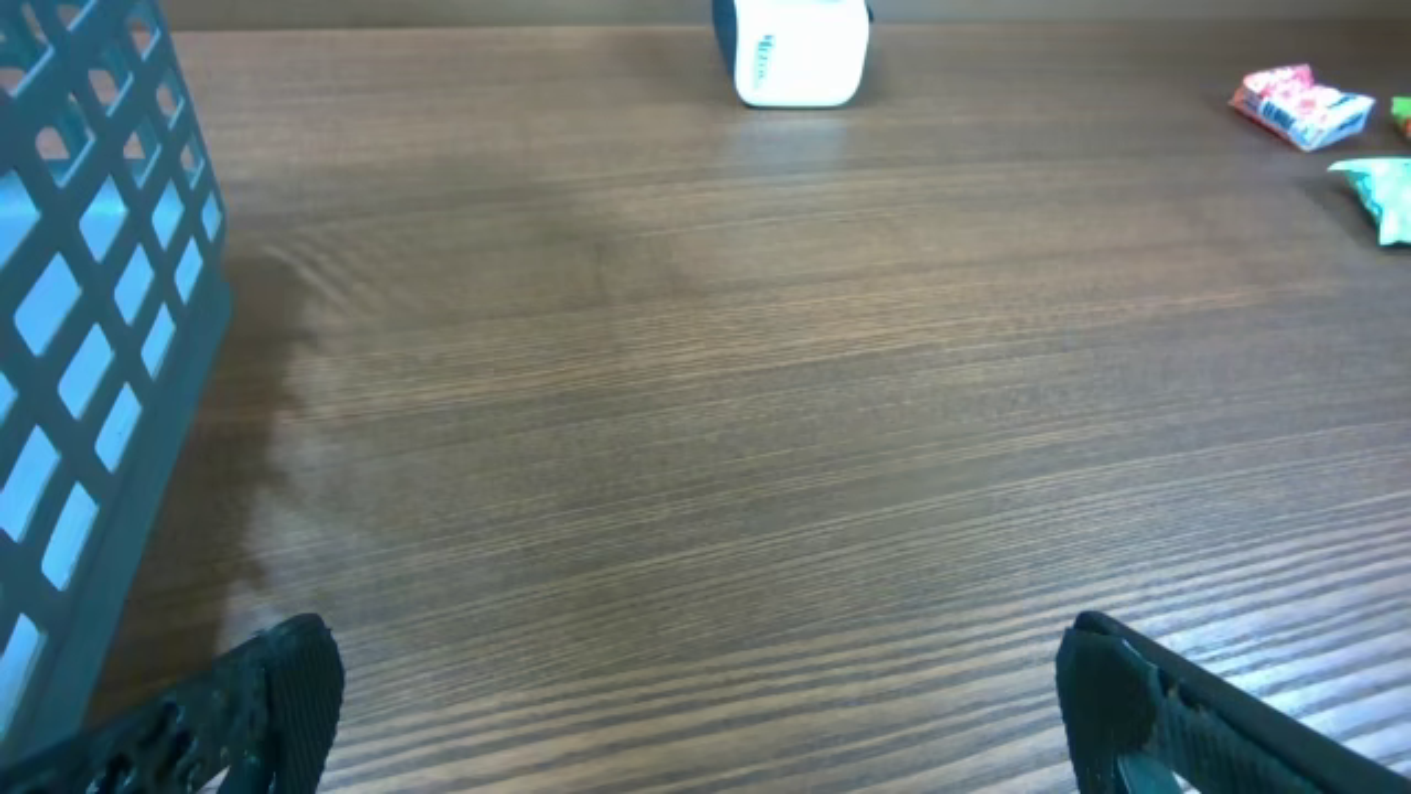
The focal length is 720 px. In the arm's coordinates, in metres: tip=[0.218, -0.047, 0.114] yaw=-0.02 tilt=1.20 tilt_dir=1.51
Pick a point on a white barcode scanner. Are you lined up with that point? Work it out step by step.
White barcode scanner: at (790, 40)
Going straight down, the gripper lands: below the image
Error right in the image ≈ 0.061 m
Error up in the image ≈ 0.436 m
Image right, in the arm's axes = (cos(yaw), sin(yaw)) = (cos(-0.02), sin(-0.02)) = (1.000, -0.020)
Image up, in the arm's axes = (-sin(yaw), cos(yaw)) = (0.020, 1.000)
Move = error right × image right + error up × image up = 0.061 × (1.000, -0.020) + 0.436 × (0.020, 1.000) = (0.070, 0.435) m
Target = tip + move = (0.218, -0.047) + (0.070, 0.435) = (0.288, 0.388) m
Distance to move = √(0.070² + 0.435²) = 0.441 m
Lined up (within 0.02 m)? 0.441 ≥ 0.02, so no
